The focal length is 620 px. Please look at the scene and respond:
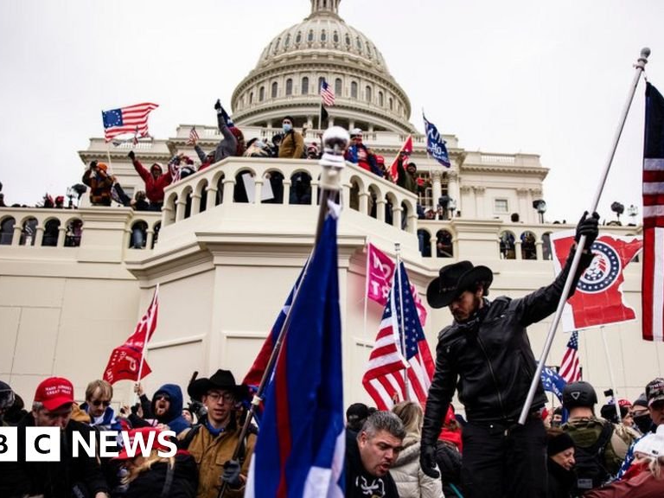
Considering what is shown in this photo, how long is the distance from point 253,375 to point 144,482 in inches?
49.4

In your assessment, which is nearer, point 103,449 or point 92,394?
point 103,449

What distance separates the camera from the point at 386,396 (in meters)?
7.90

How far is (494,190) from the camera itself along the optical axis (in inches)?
2353

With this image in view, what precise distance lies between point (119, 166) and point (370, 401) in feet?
172

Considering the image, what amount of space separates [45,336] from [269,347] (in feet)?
30.7

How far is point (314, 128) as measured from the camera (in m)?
66.5

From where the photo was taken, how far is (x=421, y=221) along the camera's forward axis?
13886mm

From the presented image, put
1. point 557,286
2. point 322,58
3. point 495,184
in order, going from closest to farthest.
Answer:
point 557,286, point 495,184, point 322,58

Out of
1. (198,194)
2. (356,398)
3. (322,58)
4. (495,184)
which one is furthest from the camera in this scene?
(322,58)

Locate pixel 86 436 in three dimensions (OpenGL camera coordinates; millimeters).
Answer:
(-1637, -1253, -4242)

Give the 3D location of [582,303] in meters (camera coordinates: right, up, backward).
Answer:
(4.24, -0.93, -10.31)

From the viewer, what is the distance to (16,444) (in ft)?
13.3

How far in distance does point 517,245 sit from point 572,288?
1029 cm

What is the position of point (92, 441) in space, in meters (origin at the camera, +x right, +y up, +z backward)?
(-1.58, -1.27, -4.19)

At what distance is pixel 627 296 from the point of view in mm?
13414

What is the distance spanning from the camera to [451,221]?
13713 mm

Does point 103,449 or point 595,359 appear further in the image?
point 595,359

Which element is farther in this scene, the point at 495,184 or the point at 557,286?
the point at 495,184

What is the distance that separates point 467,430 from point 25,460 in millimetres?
2830

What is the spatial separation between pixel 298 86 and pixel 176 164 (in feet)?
212

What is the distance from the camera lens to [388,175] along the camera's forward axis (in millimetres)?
14320

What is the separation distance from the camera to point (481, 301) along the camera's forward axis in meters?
4.26
